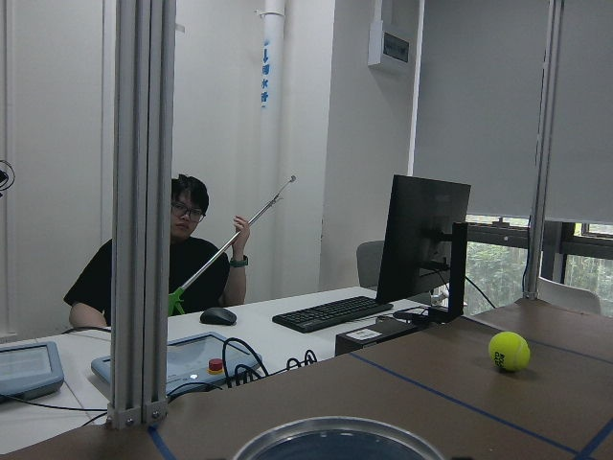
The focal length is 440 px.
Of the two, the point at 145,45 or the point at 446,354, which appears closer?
the point at 145,45

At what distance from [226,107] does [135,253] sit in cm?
232.5

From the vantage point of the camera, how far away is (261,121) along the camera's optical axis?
2.73 m

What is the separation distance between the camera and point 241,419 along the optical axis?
58.4cm

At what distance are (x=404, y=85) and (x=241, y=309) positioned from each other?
2.12m

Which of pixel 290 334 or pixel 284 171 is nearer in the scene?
pixel 290 334

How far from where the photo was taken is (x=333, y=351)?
3.686 feet

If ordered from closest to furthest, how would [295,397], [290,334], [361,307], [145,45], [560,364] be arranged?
[145,45] → [295,397] → [560,364] → [290,334] → [361,307]

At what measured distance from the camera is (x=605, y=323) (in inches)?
44.20

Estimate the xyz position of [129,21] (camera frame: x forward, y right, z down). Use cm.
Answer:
(50.0, -19.9, -23.7)

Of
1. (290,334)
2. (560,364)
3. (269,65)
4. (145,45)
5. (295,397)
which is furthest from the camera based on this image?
(269,65)

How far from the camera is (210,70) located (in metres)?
2.61

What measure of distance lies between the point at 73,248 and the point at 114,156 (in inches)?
79.38

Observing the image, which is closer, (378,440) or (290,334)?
(378,440)

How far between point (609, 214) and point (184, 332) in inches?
88.94

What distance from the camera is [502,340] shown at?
0.80 meters

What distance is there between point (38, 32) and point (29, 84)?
0.26 meters

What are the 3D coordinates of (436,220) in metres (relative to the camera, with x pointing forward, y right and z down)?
(1.268, 0.370, -0.031)

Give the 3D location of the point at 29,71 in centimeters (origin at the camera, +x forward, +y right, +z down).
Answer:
(208.7, -130.8, -75.7)

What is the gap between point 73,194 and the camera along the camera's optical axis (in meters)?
2.26

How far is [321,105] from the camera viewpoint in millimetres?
2527

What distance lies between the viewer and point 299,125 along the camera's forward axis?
8.661 feet

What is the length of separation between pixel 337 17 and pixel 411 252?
1.84 m
